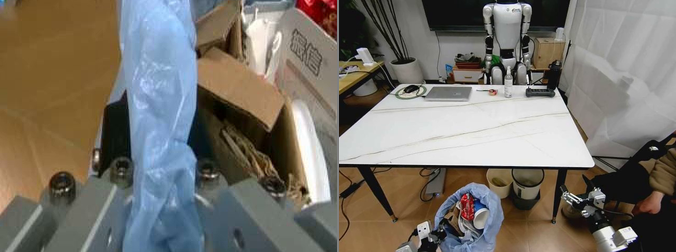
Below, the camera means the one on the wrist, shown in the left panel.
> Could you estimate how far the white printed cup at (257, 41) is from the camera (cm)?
15cm
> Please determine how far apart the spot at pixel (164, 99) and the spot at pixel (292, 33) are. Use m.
0.08m
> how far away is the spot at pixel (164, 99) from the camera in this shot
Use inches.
3in
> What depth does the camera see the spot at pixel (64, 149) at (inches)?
27in
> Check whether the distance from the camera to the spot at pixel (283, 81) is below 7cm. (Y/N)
N
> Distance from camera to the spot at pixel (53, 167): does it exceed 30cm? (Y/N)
Y
